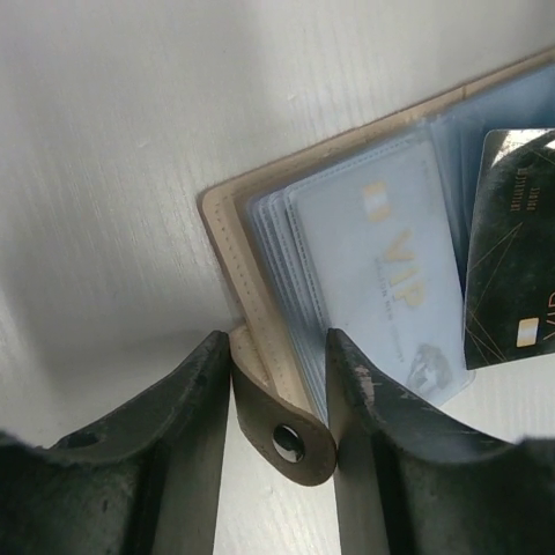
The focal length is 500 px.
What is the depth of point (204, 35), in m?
0.134
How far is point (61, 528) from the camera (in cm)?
4.2
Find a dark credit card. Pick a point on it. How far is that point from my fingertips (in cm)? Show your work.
Where the fingertips would meet: at (276, 341), depth ≈ 14.9 cm
Dark credit card: at (539, 220), depth ≈ 17.0 cm
Ahead = object depth - fingertip depth = 17.0 - 14.9 = 2.1 cm
Right of the fingertips ≈ 9.0 cm
Down from the fingertips ≈ -3.9 cm
Total distance = √(ahead² + right² + down²) = √(2.1² + 9.0² + (-3.9)²) = 10.0 cm
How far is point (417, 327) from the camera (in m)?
0.168
